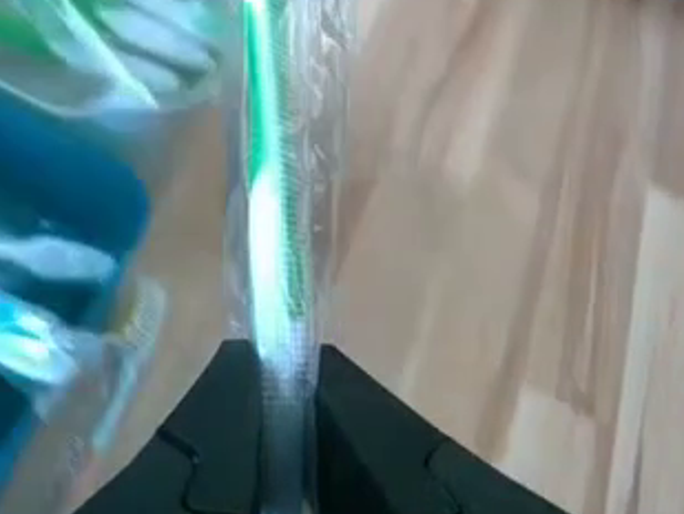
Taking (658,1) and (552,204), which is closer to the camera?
(552,204)

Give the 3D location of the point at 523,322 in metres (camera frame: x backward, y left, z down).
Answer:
(-0.337, -0.078, 0.029)

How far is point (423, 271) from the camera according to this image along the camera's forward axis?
33.1 centimetres

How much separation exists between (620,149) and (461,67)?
3.81 inches

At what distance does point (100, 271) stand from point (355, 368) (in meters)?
0.148

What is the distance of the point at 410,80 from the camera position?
0.391 meters

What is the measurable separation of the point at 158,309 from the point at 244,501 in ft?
0.733

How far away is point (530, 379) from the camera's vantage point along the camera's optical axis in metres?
0.324

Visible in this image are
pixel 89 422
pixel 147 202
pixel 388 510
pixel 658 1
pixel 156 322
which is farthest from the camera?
pixel 658 1

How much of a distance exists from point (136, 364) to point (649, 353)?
236 millimetres

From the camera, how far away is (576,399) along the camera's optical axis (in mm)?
328

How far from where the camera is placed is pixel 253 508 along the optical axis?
6.1cm

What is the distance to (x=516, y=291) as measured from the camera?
1.132ft

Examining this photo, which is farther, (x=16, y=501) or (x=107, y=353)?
(x=107, y=353)

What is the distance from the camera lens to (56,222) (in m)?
0.231

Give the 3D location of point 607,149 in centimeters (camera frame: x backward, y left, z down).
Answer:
(-41.7, -14.0, -5.8)

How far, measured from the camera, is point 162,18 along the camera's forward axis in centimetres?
31.0

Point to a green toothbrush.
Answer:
(262, 125)
